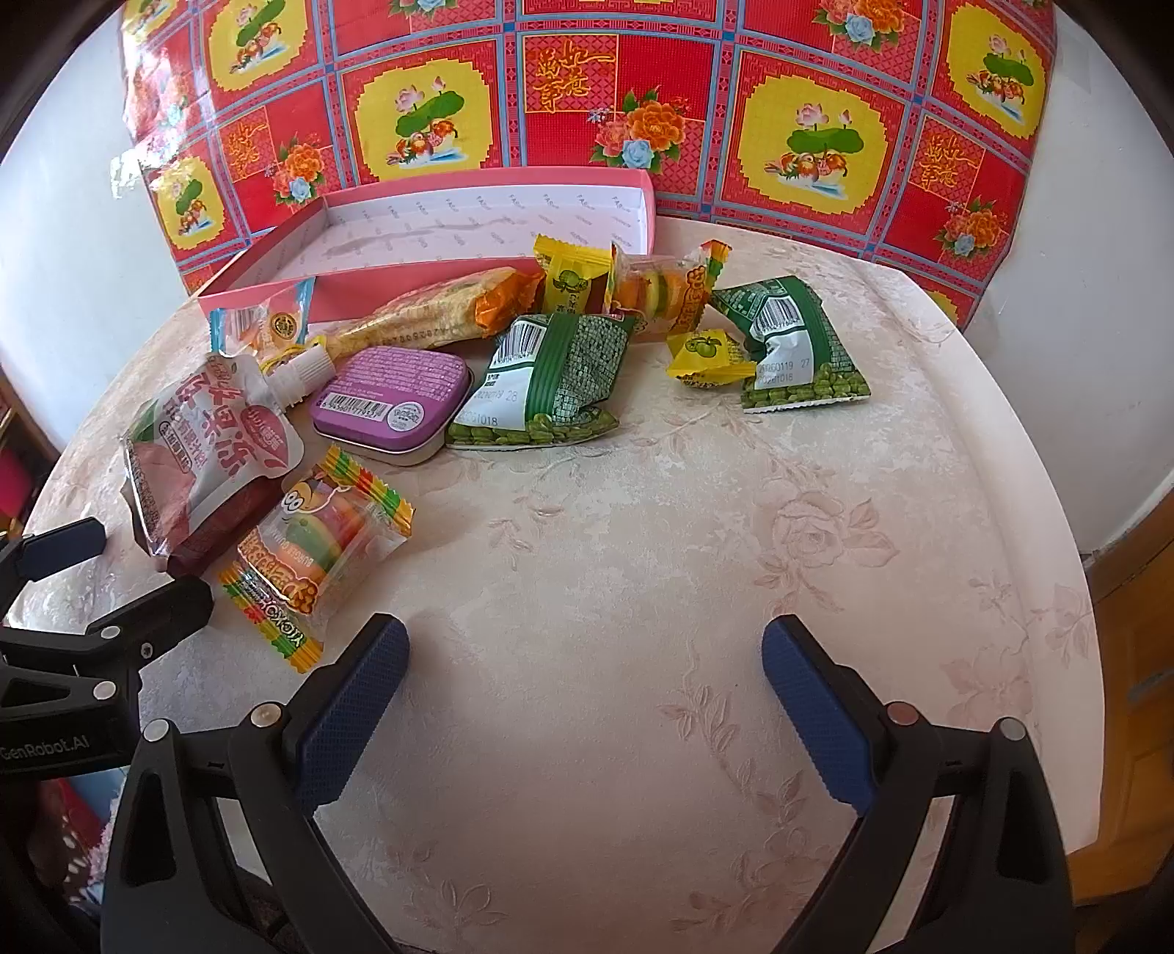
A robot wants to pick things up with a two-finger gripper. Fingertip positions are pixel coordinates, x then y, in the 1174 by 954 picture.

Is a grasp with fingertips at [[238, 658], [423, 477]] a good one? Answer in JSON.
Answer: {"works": true}

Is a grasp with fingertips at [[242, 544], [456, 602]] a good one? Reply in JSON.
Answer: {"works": false, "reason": "blocked"}

